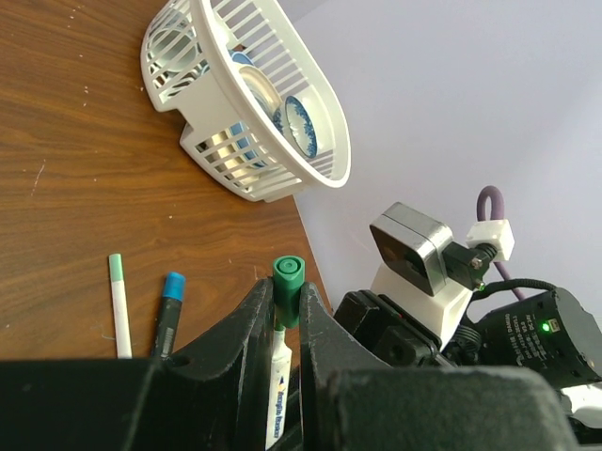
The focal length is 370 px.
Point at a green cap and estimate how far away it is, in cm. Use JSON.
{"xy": [289, 268], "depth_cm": 13.6}
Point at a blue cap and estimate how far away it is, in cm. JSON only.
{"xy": [174, 281], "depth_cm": 44.3}
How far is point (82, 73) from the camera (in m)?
0.442
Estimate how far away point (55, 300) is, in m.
0.337
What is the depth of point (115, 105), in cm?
47.1
